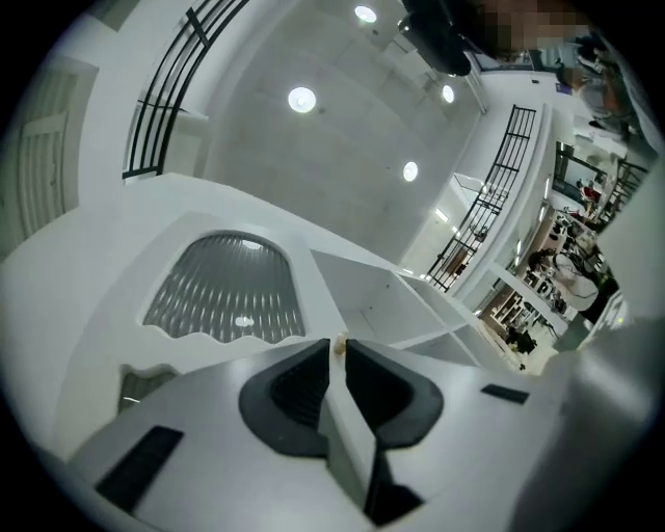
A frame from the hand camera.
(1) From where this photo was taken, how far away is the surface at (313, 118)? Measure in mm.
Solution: 2989 mm.
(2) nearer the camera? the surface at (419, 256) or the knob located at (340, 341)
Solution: The knob located at (340, 341).
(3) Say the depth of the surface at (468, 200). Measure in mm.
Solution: 4853 mm.
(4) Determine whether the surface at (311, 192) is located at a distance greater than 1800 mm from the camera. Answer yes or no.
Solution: Yes.
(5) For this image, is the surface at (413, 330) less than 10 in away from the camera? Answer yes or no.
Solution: No.
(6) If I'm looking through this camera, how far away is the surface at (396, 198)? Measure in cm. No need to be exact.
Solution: 472 cm.
